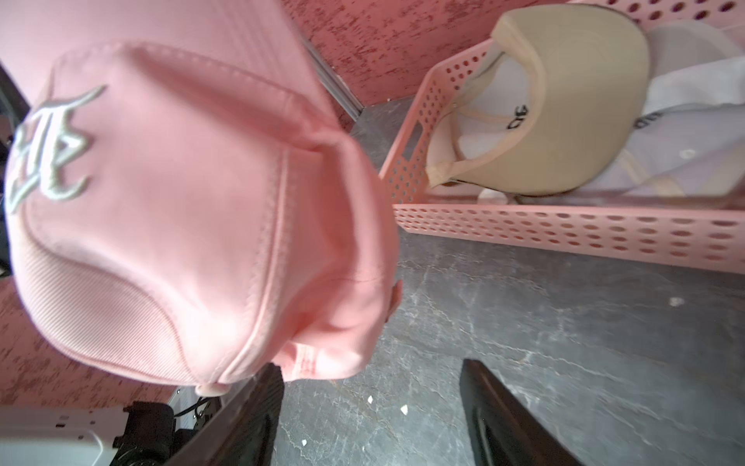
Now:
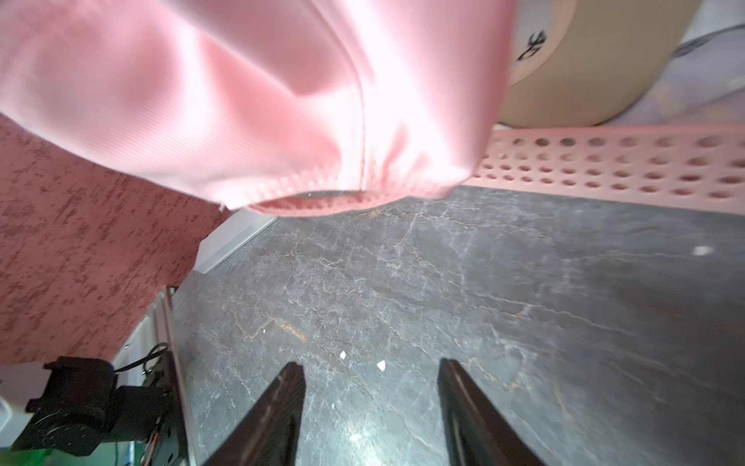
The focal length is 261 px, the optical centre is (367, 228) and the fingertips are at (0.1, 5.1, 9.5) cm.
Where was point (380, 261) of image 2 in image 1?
[400, 310]
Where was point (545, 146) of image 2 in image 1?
[543, 217]
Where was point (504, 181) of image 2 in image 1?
[501, 238]
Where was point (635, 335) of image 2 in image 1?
[623, 381]
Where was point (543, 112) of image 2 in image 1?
[527, 179]
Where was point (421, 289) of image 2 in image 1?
[436, 336]
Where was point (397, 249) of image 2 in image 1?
[413, 299]
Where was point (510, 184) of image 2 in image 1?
[510, 241]
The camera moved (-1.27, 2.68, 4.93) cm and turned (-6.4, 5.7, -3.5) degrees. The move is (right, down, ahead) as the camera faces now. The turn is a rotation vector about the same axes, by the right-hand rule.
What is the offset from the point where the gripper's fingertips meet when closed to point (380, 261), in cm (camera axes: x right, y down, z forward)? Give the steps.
In image 1: (400, 310)
Lens distortion: small, but non-square pixels can throw off triangulation
Depth by eye ≈ 30.5 cm
Right of the camera ≈ 1.5 cm
Down from the camera ≈ 3.7 cm
From the fingertips = (right, down, depth) − fingertips = (1.5, 3.7, 30.5) − (0.1, 5.1, 9.5) = (1.4, -1.4, 21.0) cm
If I closed now, would that point be between the fingertips? no
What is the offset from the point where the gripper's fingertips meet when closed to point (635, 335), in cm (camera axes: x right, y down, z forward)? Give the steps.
In image 1: (623, 381)
Lens distortion: small
Corrected for the turn = (623, 381) rotated by (6.4, -5.7, 3.5) degrees = (557, 346)
Disparity in x = 557 − 635 = -78 px
Pixels from centre = 557 − 367 = 190 px
Depth = (focal length × move right − pixels from centre × move ahead) / disparity = (261 × (-1.27) − 190 × 4.93) / (-78) = (-331.47 − 936.7) / (-78) = -1268.17 / (-78) = 16.3 cm
Right of the camera ≈ 16.8 cm
Down from the camera ≈ 6.3 cm
From the fingertips = (right, down, depth) − fingertips = (16.8, 6.3, 16.3) − (0.1, 5.1, 9.5) = (16.7, 1.2, 6.8) cm
If I closed now, would that point be between the fingertips? no
